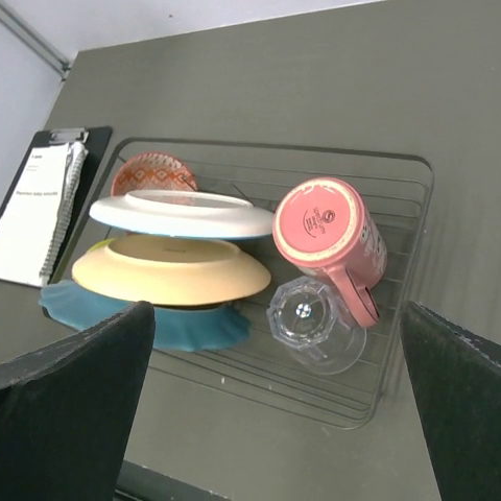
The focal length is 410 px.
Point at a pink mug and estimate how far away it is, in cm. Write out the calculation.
Pixel: (325, 230)
Edges: (315, 276), (369, 216)
Size in the image = √((369 − 315)² + (276 − 216)²) = 81 px
Real size ≈ 6.9 cm
Depth = focal length × real size / size in the image = 410 × 6.9 / 81 = 34.9 cm
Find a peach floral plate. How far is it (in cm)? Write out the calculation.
Pixel: (153, 169)
Edges: (115, 175), (189, 170)
Size in the image = √((189 − 115)² + (175 − 170)²) = 74 px
Real size ≈ 9.5 cm
Depth = focal length × real size / size in the image = 410 × 9.5 / 74 = 52.6 cm
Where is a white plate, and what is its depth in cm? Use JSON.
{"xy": [188, 214], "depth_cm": 38.4}
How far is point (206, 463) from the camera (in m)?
0.460
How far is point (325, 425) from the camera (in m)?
0.429
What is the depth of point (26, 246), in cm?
68.8
